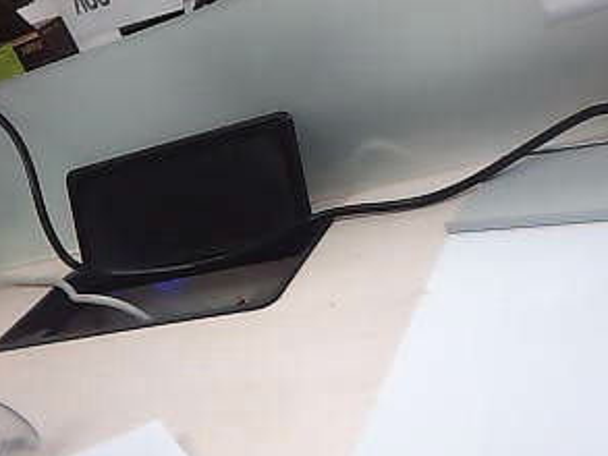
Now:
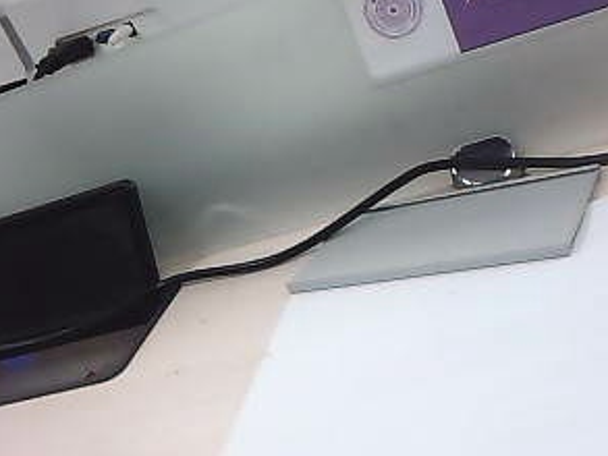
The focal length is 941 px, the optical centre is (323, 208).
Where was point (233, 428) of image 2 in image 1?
[392, 362]
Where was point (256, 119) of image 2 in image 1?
[418, 53]
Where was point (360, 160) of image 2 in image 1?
[525, 100]
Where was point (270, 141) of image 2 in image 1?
[432, 77]
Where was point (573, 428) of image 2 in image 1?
out of view
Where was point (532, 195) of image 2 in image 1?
out of view
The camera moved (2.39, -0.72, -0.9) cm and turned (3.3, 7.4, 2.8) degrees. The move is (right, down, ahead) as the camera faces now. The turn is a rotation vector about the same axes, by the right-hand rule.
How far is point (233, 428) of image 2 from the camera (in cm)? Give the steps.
Same point in image 1: (392, 362)
Lens distortion: small
With the camera's turn undone = (392, 362) rotated by (-3.3, -7.4, -2.8) degrees = (279, 417)
Parallax in x = 279 - 233 = 46 px
Pixels from centre = 279 - 323 = -44 px
Depth = (focal length * move right - pixels from centre * move ahead) / parallax = (941 * 2.39 - (-44) * (-0.9)) / 46 = (2248.99 - 39.6) / 46 = 2209.39 / 46 = 48.0 cm
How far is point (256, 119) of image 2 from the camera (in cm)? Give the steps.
Same point in image 1: (418, 53)
Lens distortion: small
With the camera's turn undone = (418, 53) rotated by (-3.3, -7.4, -2.8) degrees = (290, 107)
Parallax in x = 290 - 256 = 34 px
Pixels from centre = 290 - 323 = -33 px
Depth = (focal length * move right - pixels from centre * move ahead) / parallax = (941 * 2.39 - (-33) * (-0.9)) / 34 = (2248.99 - 29.7) / 34 = 2219.29 / 34 = 65.3 cm
